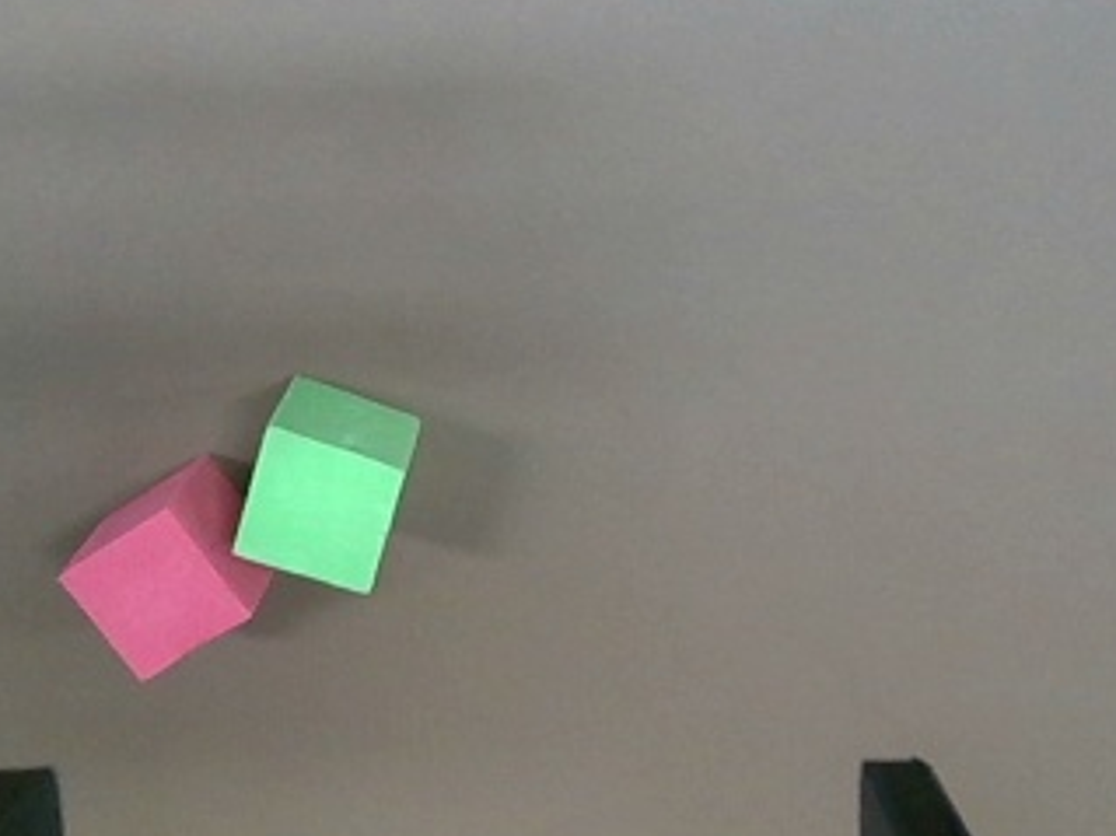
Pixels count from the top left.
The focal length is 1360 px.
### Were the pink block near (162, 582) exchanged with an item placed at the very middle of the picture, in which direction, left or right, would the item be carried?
left

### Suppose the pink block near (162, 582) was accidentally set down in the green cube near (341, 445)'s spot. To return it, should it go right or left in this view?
left

